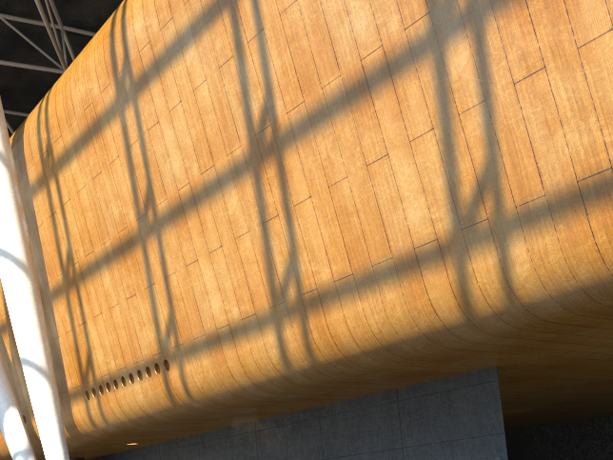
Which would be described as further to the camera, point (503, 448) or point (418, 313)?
point (503, 448)

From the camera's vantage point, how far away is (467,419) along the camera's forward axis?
909 centimetres

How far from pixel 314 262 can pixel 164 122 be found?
9.82 feet

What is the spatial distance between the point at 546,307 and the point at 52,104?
857cm

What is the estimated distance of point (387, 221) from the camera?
7.57m

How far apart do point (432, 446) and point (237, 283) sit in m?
2.93

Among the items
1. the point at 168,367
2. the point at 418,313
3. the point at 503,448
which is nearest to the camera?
the point at 418,313

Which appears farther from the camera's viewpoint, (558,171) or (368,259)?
(368,259)

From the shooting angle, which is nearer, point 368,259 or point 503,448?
point 368,259

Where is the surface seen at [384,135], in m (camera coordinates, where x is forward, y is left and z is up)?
(7.50, -0.68, 0.81)

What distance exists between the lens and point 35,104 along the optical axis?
34.1 meters

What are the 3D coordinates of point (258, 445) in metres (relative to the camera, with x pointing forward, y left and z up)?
(12.39, 0.73, -3.23)

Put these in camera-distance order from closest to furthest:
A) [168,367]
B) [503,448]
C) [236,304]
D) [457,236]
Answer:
[457,236]
[503,448]
[236,304]
[168,367]

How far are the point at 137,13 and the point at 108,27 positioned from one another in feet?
2.90

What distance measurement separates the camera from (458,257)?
274 inches

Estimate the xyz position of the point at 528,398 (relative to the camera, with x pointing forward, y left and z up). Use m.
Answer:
(12.42, -3.38, -2.54)

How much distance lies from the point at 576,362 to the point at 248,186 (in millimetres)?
4059

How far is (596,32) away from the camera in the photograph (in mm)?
5858

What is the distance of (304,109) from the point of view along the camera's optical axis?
8289 mm

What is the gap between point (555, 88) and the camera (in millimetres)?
6137

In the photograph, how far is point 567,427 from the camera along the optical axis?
66.4 feet

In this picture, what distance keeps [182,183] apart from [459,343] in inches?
164

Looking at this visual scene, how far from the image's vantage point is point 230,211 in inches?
371
